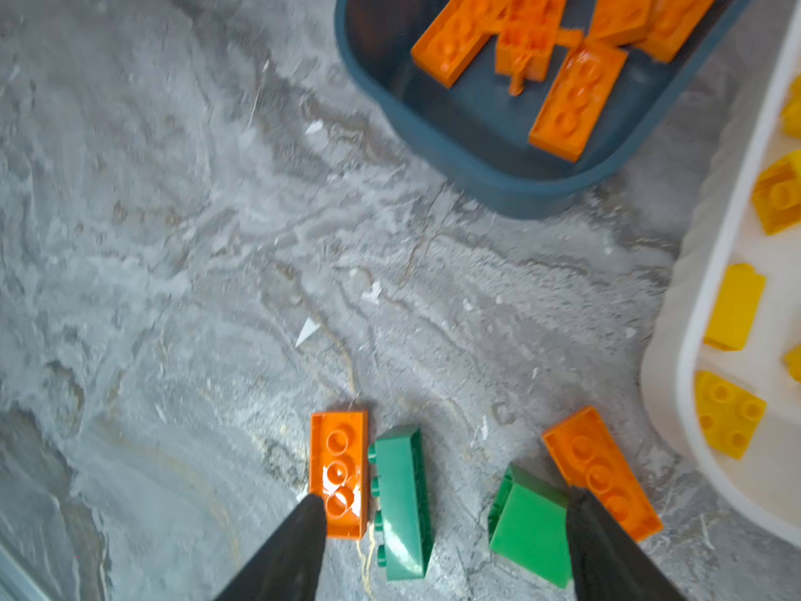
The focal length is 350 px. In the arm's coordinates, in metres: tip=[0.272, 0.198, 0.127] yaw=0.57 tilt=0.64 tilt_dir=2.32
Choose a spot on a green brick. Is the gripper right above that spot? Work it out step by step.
Green brick: pixel (529, 506)
Where the gripper would land: (462, 433)
Offset right in the picture ≈ 0.035 m
Offset up in the picture ≈ -0.026 m
Picture right, in the arm's axes = (cos(yaw), sin(yaw)) = (cos(0.57), sin(0.57)) = (0.842, 0.540)
Picture up, in the arm's axes = (-sin(yaw), cos(yaw)) = (-0.540, 0.842)
Move = offset right * picture right + offset up * picture up = 0.035 * (0.842, 0.540) + (-0.026) * (-0.540, 0.842) = (0.044, -0.003) m
Target = tip + move = (0.272, 0.198) + (0.044, -0.003) = (0.316, 0.195) m
Distance to move = sqrt(0.044^2 + (-0.003)^2) = 0.044 m
Lined up (within 0.02 m)? 0.044 >= 0.02, so no
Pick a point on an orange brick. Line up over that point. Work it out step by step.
Orange brick: pixel (340, 471)
Where the gripper would land: (462, 433)
Offset right in the picture ≈ -0.072 m
Offset up in the picture ≈ -0.019 m
Picture right, in the arm's axes = (cos(yaw), sin(yaw)) = (cos(0.57), sin(0.57)) = (0.842, 0.540)
Picture up, in the arm's axes = (-sin(yaw), cos(yaw)) = (-0.540, 0.842)
Move = offset right * picture right + offset up * picture up = -0.072 * (0.842, 0.540) + (-0.019) * (-0.540, 0.842) = (-0.050, -0.055) m
Target = tip + move = (0.272, 0.198) + (-0.050, -0.055) = (0.222, 0.143) m
Distance to move = sqrt((-0.050)^2 + (-0.055)^2) = 0.074 m
Already lined up (within 0.02 m)? 0.074 >= 0.02, so no
